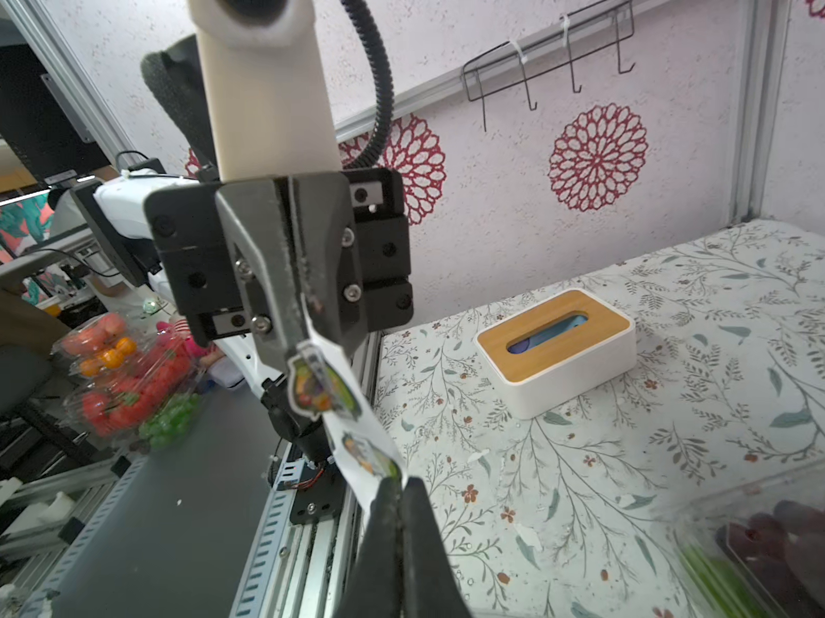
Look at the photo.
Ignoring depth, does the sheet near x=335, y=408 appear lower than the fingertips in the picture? No
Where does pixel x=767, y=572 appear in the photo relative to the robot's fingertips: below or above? Below
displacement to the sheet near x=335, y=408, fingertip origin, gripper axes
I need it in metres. Left: 0.017 m, up: 0.027 m, forward: 0.004 m
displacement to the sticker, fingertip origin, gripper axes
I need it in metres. Left: 0.008 m, up: 0.010 m, forward: 0.003 m
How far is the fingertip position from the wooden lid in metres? 0.397 m
